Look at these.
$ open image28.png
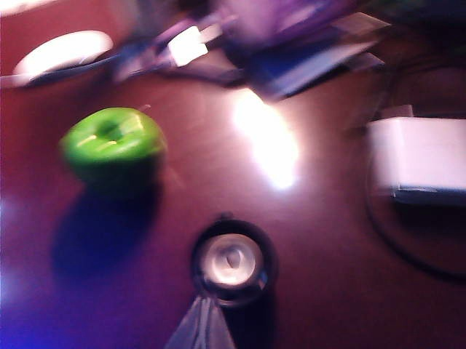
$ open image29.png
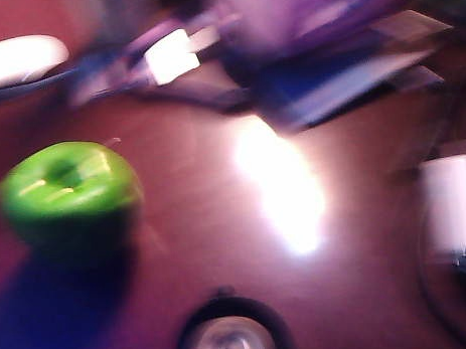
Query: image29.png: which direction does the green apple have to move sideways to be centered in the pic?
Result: Right.
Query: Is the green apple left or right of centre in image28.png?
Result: Left.
